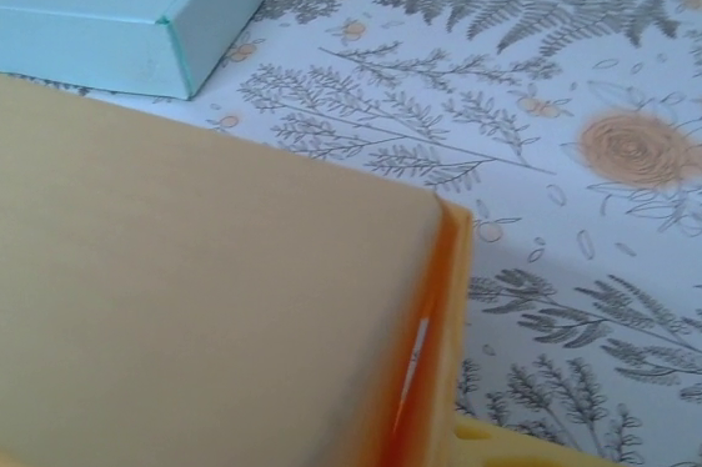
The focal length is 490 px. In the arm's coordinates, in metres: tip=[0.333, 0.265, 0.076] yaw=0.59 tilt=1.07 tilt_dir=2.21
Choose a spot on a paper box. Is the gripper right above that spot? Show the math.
Paper box: at (176, 314)
Going straight down, the gripper lands at: (327, 433)
Gap right in the picture ~ -0.020 m
Gap up in the picture ~ 0.011 m
Picture right, in the arm's axes = (cos(yaw), sin(yaw)) = (cos(0.59), sin(0.59)) = (0.831, 0.556)
Picture up, in the arm's axes = (-sin(yaw), cos(yaw)) = (-0.556, 0.831)
Move = gap right * picture right + gap up * picture up = -0.020 * (0.831, 0.556) + 0.011 * (-0.556, 0.831) = (-0.023, -0.002) m
New position = tip + move = (0.333, 0.265) + (-0.023, -0.002) = (0.310, 0.263) m
Length of the move = sqrt((-0.023)**2 + (-0.002)**2) = 0.023 m
Lined up (within 0.02 m)? 0.023 >= 0.02, so no
